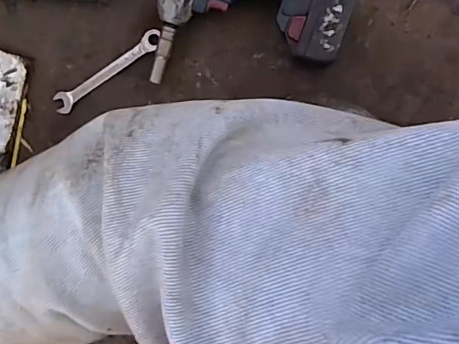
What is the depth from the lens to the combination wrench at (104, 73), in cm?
67.1
